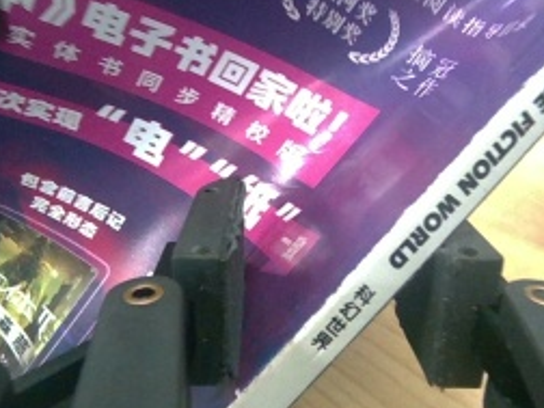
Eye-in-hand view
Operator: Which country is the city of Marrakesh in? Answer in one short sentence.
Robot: Marrakesh is in Morocco.
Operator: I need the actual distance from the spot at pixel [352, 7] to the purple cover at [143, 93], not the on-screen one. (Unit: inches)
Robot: 2.3 inches
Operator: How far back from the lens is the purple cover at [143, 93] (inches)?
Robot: 4.7 inches
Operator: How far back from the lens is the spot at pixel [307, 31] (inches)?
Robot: 3.6 inches
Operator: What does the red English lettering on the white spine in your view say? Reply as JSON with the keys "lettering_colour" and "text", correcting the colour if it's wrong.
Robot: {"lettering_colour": "black, not red", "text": "FICTION WORLD"}
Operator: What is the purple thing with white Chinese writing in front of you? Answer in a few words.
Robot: A magazine
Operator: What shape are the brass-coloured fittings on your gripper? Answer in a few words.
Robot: Round, like rings
